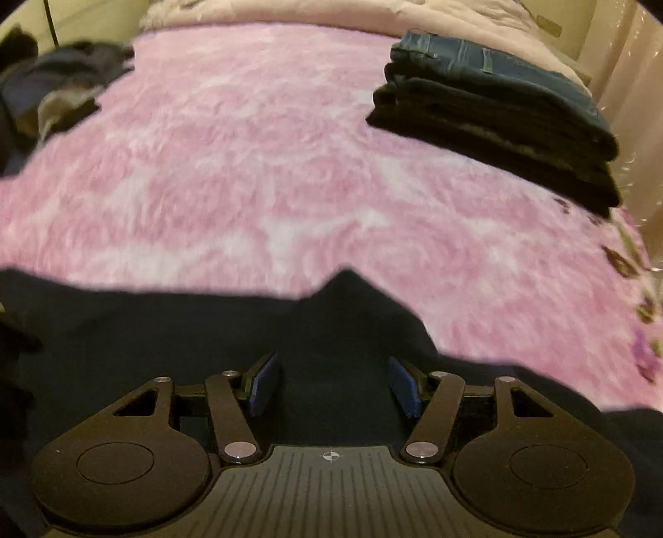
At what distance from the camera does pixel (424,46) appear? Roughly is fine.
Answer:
30 centimetres
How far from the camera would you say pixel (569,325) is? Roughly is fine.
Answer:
20 centimetres
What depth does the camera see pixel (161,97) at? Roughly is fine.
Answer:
40 centimetres
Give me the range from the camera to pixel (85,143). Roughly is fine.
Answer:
33 centimetres
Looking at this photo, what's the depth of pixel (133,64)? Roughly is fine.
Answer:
52 centimetres
